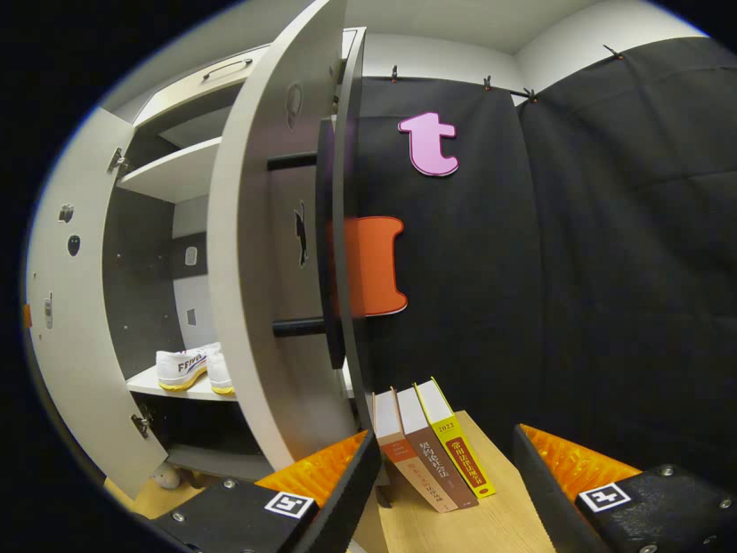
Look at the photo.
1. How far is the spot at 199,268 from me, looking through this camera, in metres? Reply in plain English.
The spot at 199,268 has a depth from the camera of 0.644 m.
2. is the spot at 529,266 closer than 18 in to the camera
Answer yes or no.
No.
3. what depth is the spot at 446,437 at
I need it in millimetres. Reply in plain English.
The spot at 446,437 lies at roughly 353 mm from the camera.
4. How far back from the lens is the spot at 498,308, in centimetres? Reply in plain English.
Measured from the camera, the spot at 498,308 is 77.9 cm away.
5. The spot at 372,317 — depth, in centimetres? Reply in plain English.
The depth of the spot at 372,317 is 83.2 cm.
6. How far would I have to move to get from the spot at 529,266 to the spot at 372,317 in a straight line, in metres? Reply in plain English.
Straight-line distance, the spot at 529,266 to the spot at 372,317: 0.515 m.
